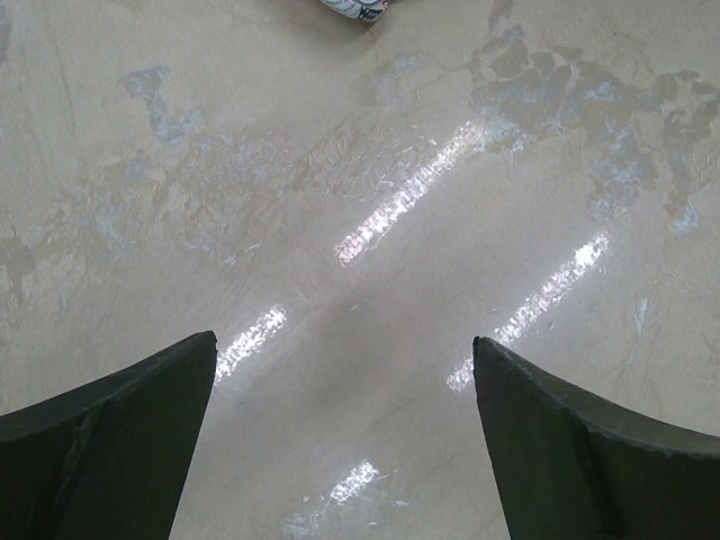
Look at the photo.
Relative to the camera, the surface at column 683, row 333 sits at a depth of 28.0 cm.
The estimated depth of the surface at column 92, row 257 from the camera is 27.9 cm.
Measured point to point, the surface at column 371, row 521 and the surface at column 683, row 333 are 23.2 cm apart.
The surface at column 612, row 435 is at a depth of 7.0 cm.
